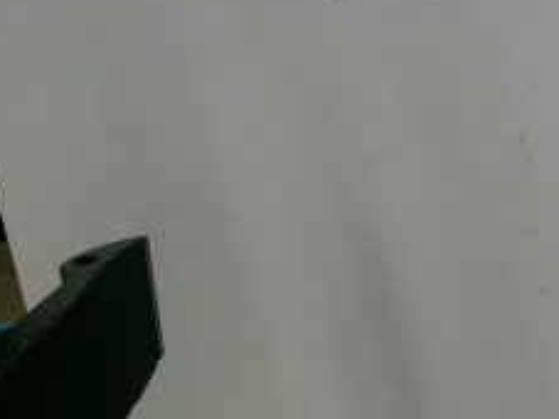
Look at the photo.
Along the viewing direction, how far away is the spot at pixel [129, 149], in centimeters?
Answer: The distance from the camera to the spot at pixel [129, 149] is 26.2 cm.
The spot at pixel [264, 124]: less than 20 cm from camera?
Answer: nope
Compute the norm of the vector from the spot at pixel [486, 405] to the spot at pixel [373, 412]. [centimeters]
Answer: Measured point to point, the spot at pixel [486, 405] and the spot at pixel [373, 412] are 4.8 cm apart.
